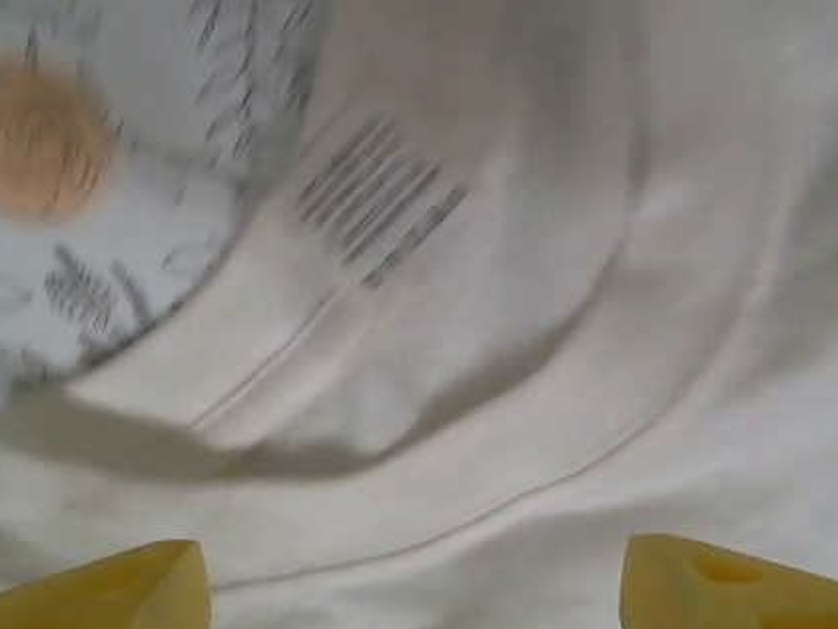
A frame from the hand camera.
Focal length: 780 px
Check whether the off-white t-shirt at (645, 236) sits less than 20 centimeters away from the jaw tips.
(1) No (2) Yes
2
